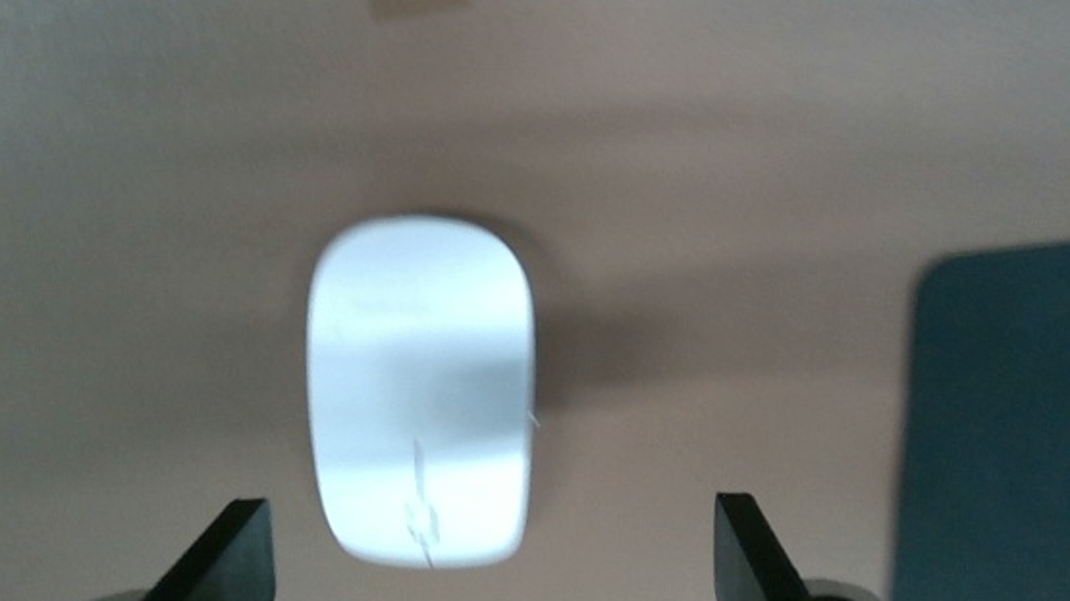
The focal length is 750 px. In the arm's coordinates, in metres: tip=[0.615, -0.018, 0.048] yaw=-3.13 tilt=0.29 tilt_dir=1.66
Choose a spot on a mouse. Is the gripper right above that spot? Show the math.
Mouse: at (423, 415)
Where the gripper would land: (501, 398)
Offset right in the image ≈ -0.022 m
Offset up in the image ≈ -0.004 m
Image right, in the arm's axes = (cos(yaw), sin(yaw)) = (cos(-3.13), sin(-3.13)) = (-1.000, -0.012)
Image up, in the arm's axes = (-sin(yaw), cos(yaw)) = (0.012, -1.000)
Move = offset right * image right + offset up * image up = -0.022 * (-1.000, -0.012) + (-0.004) * (0.012, -1.000) = (0.022, 0.004) m
Goal = tip + move = (0.615, -0.018) + (0.022, 0.004) = (0.637, -0.014) m
Distance to move = sqrt(0.022^2 + 0.004^2) = 0.022 m
Lined up (within 0.02 m)? 0.022 >= 0.02, so no
